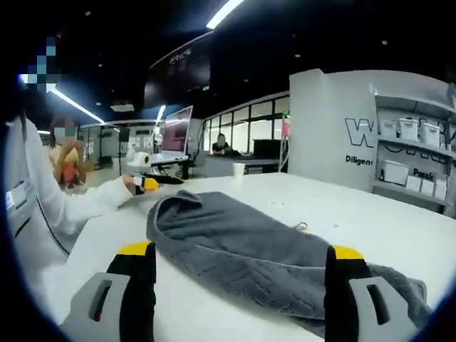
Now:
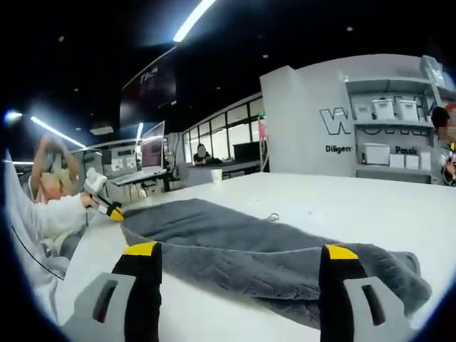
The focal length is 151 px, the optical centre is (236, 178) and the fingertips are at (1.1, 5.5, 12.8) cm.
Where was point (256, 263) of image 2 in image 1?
[291, 278]
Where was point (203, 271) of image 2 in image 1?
[237, 282]
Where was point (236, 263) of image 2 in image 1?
[271, 276]
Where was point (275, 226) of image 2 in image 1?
[304, 237]
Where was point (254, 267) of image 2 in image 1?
[290, 282]
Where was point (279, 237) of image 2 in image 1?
[309, 250]
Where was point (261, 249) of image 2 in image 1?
[291, 261]
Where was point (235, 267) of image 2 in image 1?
[270, 281]
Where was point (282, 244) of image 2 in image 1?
[312, 258]
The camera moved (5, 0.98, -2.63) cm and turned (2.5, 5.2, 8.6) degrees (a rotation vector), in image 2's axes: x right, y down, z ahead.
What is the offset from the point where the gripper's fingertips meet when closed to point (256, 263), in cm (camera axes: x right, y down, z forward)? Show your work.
In image 1: (291, 278)
Lens distortion: too large to triangulate
Estimated depth ≈ 19.1 cm
Right of the camera ≈ 2.8 cm
Down from the camera ≈ 12.4 cm
From the fingertips = (right, down, depth) − fingertips = (2.8, 12.4, 19.1) − (1.1, 5.5, 12.8) = (1.7, 6.9, 6.3) cm
Would the fingertips close on that exact spot? no
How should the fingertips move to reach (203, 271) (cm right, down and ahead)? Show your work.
In image 1: (237, 282)
Lens distortion: too large to triangulate
Estimated depth ≈ 18.5 cm
Right of the camera ≈ -4.8 cm
Down from the camera ≈ 13.6 cm
From the fingertips = (right, down, depth) − fingertips = (-4.8, 13.6, 18.5) − (1.1, 5.5, 12.8) = (-5.9, 8.1, 5.7) cm
Would the fingertips close on that exact spot? no
